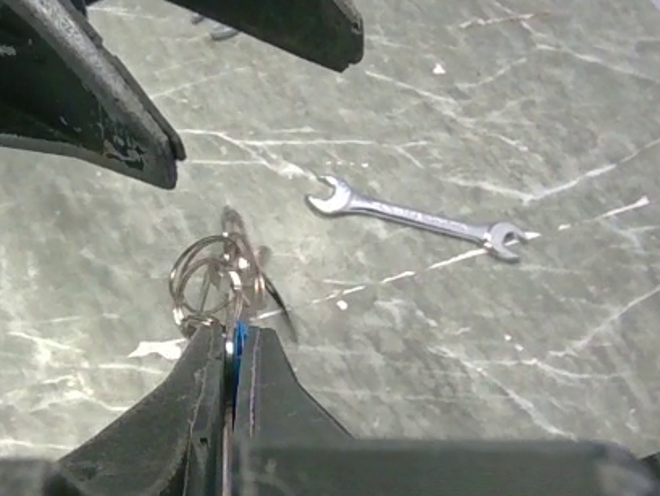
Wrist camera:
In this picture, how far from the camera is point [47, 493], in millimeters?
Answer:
Somewhere near 33 millimeters.
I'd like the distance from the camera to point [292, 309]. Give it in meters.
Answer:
Looks like 0.495 meters.
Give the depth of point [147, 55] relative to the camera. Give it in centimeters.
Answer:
Its depth is about 58.9 centimeters.
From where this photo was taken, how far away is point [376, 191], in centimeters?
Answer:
Close to 56.1 centimeters.
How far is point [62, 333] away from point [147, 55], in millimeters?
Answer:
Around 261 millimeters.
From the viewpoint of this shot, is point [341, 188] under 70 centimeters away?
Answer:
yes
